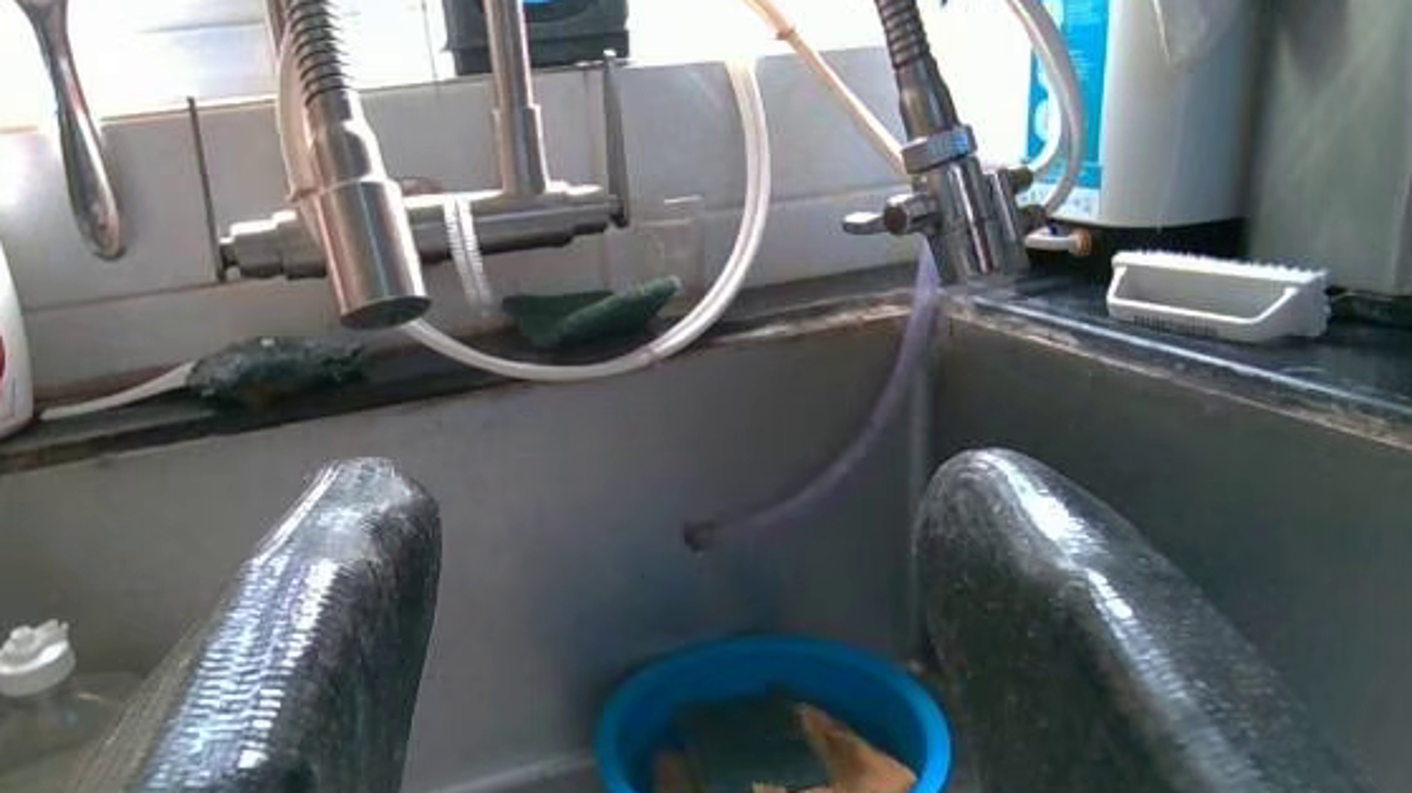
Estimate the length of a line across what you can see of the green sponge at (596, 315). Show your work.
Physical size ≈ 7.3 cm
Opposite edges: (516, 325), (663, 307)
Apparent size = sqrt((663 - 516)^2 + (325 - 307)^2) = 148 px
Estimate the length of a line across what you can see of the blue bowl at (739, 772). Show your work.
Physical size ≈ 15.4 cm
Opposite edges: (599, 772), (948, 772)
Apparent size = 948 - 599 = 349 px
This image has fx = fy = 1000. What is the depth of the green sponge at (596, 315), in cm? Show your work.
Depth = focal length * physical size / apparent size = 1000 * 7.3 / 148 = 49.3 cm
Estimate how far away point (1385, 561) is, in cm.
30.7
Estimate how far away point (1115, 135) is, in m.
0.453
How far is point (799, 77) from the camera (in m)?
0.533
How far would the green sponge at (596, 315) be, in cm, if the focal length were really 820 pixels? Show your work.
Depth = focal length * physical size / apparent size = 820 * 7.3 / 148 = 40.4 cm
